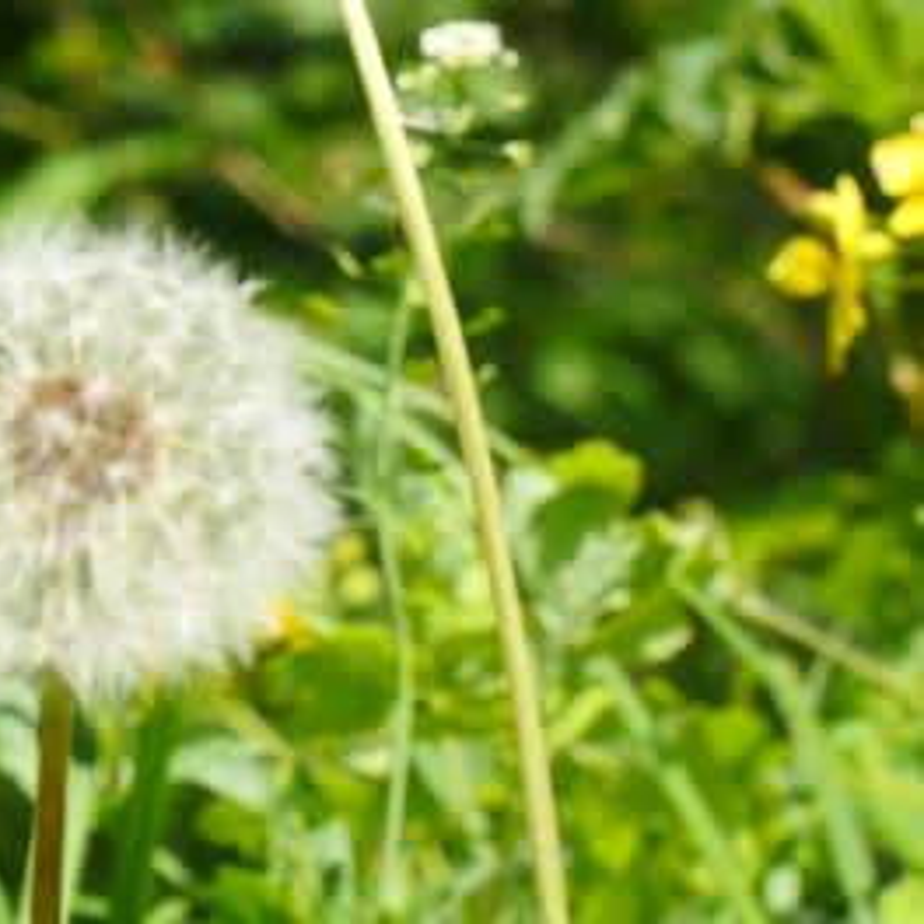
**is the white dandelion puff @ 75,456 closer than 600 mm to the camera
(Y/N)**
Y

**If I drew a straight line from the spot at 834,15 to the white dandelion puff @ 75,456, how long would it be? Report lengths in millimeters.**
approx. 249 mm

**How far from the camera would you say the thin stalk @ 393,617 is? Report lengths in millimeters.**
approx. 456 mm

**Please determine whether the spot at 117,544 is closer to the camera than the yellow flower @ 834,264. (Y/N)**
Y

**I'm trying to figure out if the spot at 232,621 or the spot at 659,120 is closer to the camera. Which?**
the spot at 232,621

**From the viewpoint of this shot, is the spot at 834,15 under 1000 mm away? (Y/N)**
Y

